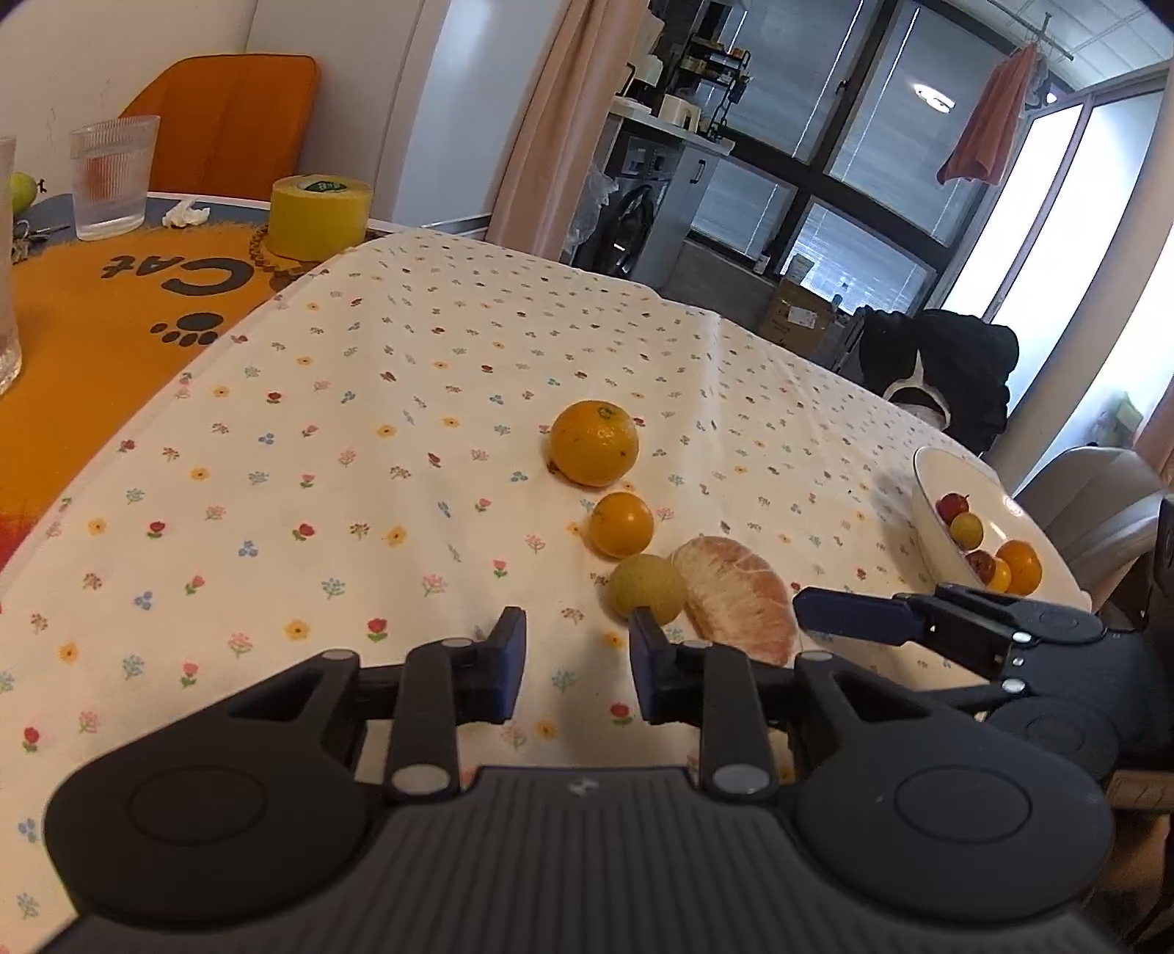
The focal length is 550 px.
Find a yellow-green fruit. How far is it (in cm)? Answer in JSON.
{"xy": [650, 581], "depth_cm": 18.7}
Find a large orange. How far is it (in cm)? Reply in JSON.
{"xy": [593, 435], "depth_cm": 23.0}
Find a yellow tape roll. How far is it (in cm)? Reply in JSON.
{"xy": [315, 213], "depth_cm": 31.9}
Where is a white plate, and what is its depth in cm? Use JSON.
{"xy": [939, 472], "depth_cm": 35.4}
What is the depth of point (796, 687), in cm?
8.9
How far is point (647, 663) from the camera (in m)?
0.112
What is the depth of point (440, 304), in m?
0.331
